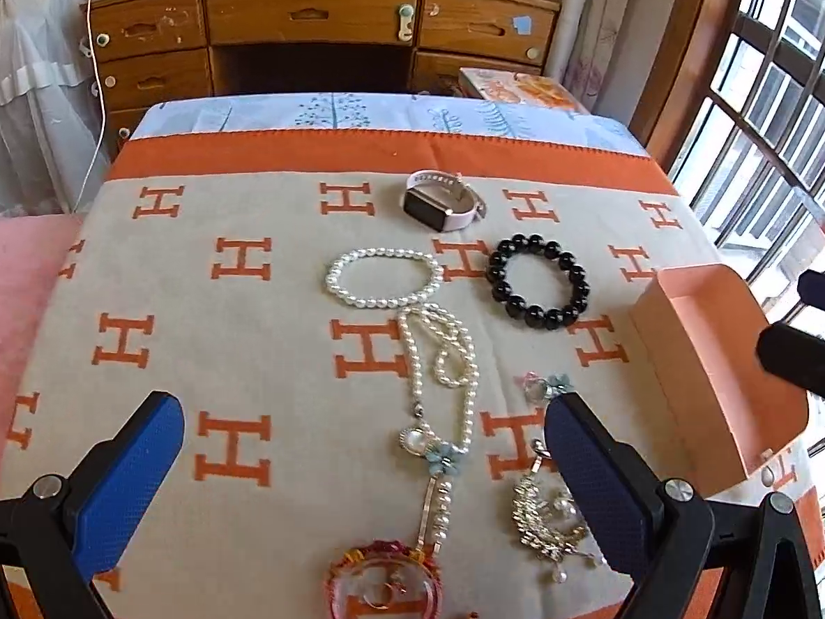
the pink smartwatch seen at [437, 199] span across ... 7 cm.
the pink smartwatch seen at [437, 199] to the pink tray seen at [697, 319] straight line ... 27 cm.
